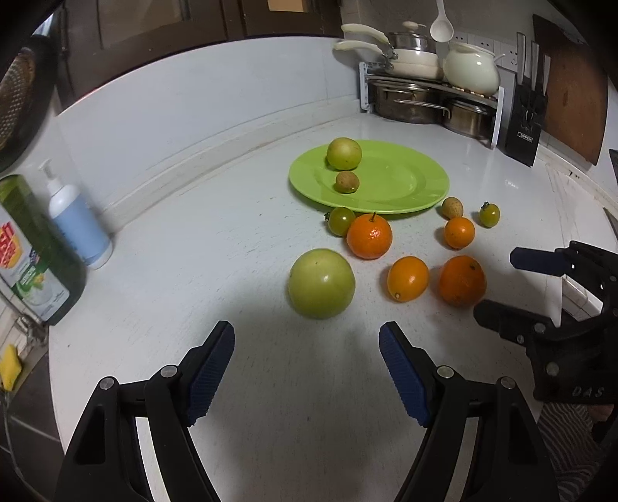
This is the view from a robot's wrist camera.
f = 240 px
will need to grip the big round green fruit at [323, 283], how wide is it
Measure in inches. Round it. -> about 2 inches
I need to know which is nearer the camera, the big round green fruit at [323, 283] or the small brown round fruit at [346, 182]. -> the big round green fruit
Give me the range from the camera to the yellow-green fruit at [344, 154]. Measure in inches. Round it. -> about 11 inches
